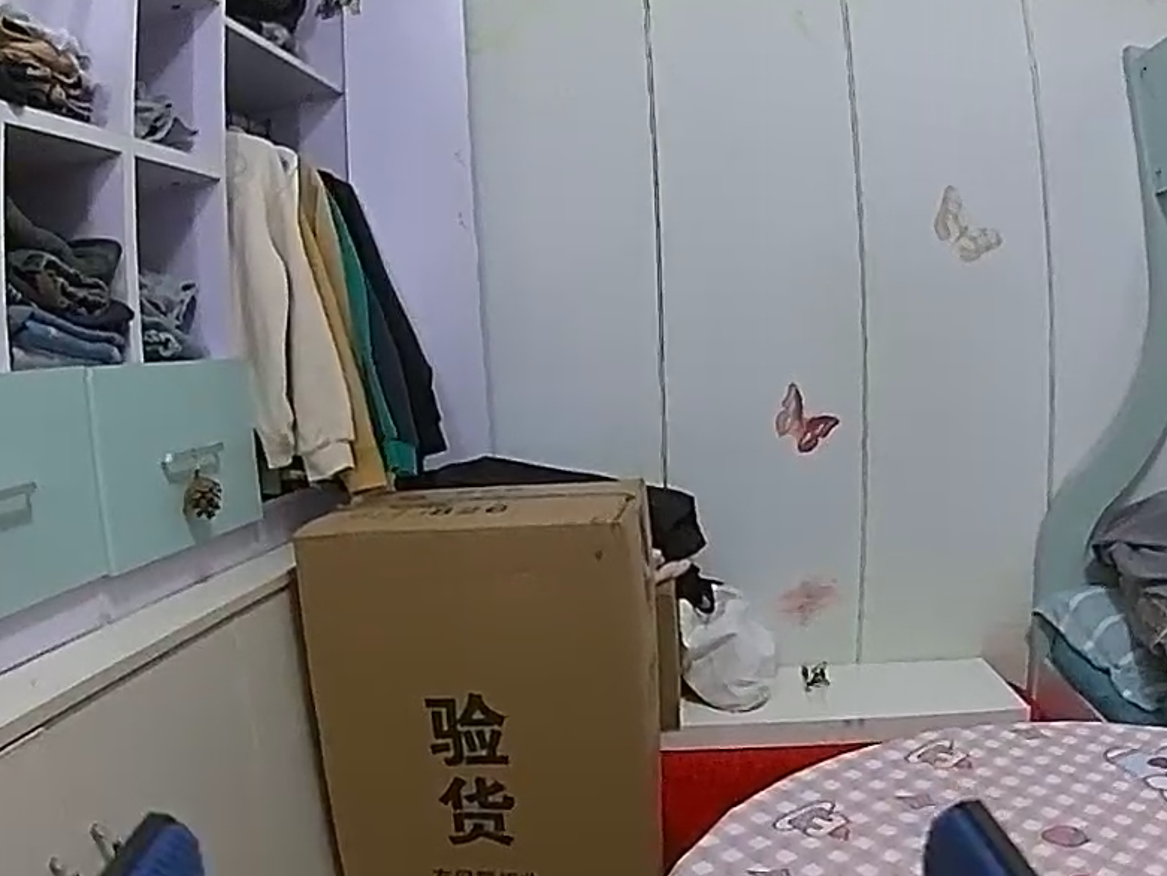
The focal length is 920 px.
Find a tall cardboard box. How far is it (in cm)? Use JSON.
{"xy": [480, 646], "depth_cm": 116.0}
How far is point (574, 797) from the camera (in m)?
1.194
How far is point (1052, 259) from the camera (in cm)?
159.0
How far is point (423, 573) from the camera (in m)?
1.147
